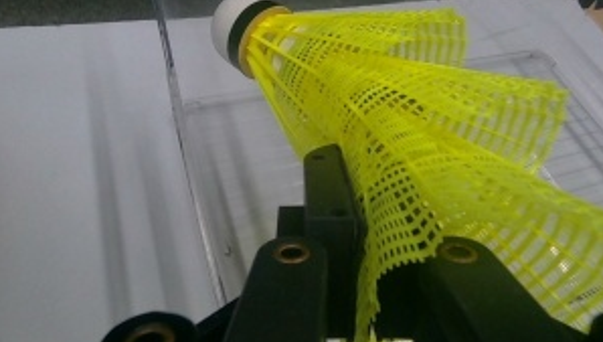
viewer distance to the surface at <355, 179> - 3.6 in
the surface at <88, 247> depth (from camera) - 7.2 in
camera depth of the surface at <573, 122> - 10.5 in
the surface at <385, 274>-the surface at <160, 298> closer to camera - The surface at <385, 274>
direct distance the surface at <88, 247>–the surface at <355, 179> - 5.5 in
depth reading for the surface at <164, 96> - 9.0 in
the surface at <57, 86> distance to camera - 8.8 in
